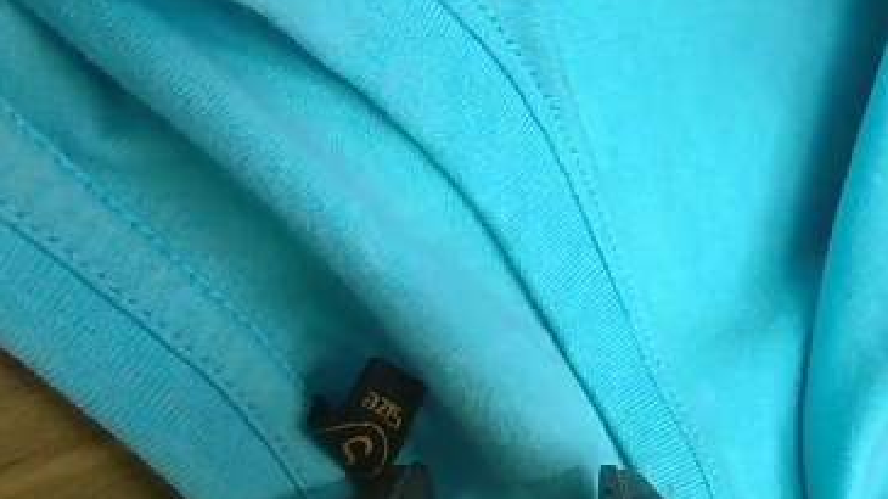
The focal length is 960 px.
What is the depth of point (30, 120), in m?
0.101
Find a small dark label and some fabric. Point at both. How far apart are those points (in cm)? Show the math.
Small dark label: at (363, 429), depth: about 13.2 cm
Fabric: at (694, 122), depth: about 17.0 cm
Offset across the image: about 7.4 cm
Depth offset = 17.0 - 13.2 = 3.8 cm
Total distance = sqrt(offset across the image^2 + depth offset^2) = sqrt(7.4^2 + 3.8^2) = 8.3 cm
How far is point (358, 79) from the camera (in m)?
0.118
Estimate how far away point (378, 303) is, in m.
0.125
